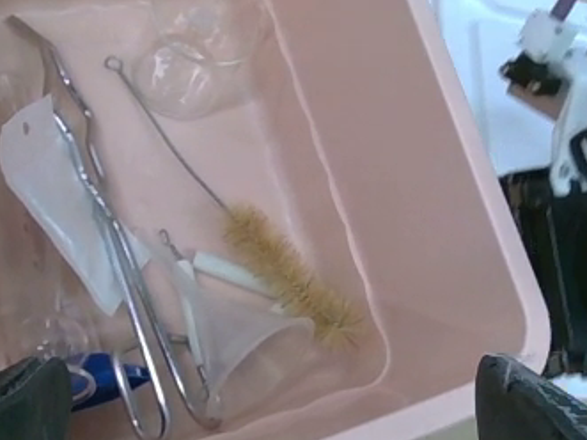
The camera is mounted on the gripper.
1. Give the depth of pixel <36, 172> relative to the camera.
~34.2cm
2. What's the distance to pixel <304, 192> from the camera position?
~42.5cm
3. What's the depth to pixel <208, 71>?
~44.1cm
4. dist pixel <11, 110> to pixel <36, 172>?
~6.8cm
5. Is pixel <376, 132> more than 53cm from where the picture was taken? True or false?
false
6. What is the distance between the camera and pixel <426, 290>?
~35.3cm
